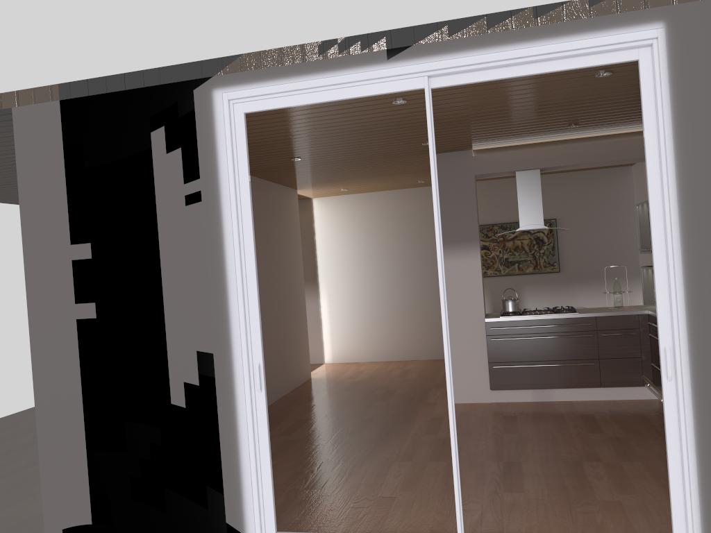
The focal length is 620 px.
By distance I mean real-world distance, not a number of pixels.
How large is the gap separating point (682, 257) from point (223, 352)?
2442 millimetres

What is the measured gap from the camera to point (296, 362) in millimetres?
8237

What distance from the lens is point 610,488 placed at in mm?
3998

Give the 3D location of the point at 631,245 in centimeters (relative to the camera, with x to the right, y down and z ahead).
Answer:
(401, -31, 894)

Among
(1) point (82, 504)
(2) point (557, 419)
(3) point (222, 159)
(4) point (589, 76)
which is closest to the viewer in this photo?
(3) point (222, 159)

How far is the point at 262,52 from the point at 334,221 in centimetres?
656

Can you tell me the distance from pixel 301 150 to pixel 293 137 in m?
0.65

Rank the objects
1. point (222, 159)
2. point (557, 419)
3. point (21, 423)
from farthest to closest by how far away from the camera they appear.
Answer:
1. point (21, 423)
2. point (557, 419)
3. point (222, 159)

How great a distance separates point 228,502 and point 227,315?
1.07 meters

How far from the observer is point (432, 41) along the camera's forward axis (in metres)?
3.20

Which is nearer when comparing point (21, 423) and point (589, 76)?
point (589, 76)

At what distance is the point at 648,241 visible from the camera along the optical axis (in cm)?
697

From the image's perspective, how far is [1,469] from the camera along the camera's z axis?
17.9 feet

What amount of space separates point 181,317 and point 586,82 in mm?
3077

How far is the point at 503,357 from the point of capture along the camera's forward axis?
6441 mm

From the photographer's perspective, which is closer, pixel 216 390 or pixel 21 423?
pixel 216 390

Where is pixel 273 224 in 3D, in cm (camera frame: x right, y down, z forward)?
(-103, -53, 780)

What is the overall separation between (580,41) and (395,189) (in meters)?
6.59

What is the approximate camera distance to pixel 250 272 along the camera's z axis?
3490 mm

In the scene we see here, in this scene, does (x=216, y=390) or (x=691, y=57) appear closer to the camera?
(x=691, y=57)

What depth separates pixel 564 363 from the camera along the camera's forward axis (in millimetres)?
6302

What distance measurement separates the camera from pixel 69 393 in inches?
147

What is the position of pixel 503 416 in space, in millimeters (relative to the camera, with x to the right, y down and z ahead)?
(1434, 1454, 5957)
